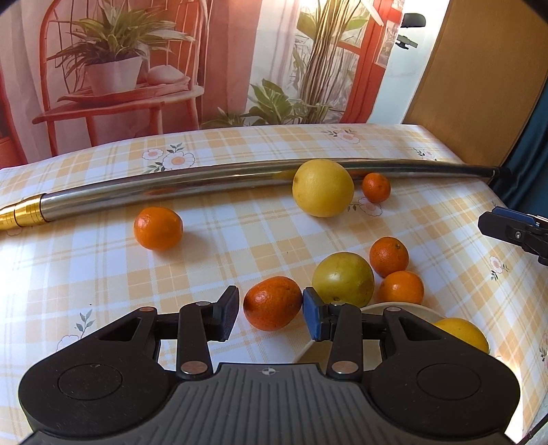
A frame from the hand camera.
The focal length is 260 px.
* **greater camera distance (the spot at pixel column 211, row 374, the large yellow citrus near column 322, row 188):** The large yellow citrus near column 322, row 188
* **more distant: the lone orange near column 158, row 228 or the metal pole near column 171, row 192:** The metal pole
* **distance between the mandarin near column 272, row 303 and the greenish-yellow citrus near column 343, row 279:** 4.9 cm
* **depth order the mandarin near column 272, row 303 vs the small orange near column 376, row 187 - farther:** The small orange
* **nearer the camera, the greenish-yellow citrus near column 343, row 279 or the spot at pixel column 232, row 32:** The greenish-yellow citrus near column 343, row 279
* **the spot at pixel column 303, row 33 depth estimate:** 47.1 cm
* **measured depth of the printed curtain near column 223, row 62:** 49.4 cm
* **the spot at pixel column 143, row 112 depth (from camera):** 51.8 cm
